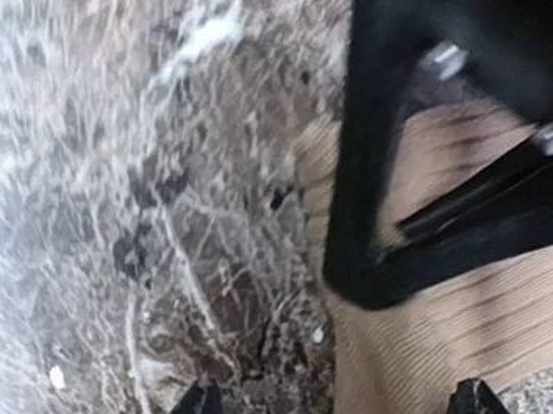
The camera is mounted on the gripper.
Question: Checking: how far is the spot at x=24, y=346 from the tan sock at x=470, y=341? (in metres) Number only.
Answer: 0.119

Question: Calculate the distance from the spot at x=161, y=228 to the spot at x=386, y=350. (in metres) Number only.
Answer: 0.061

Question: For the log: distance between the spot at x=442, y=16 and the spot at x=230, y=211? (in metres) Number only.
Answer: 0.077

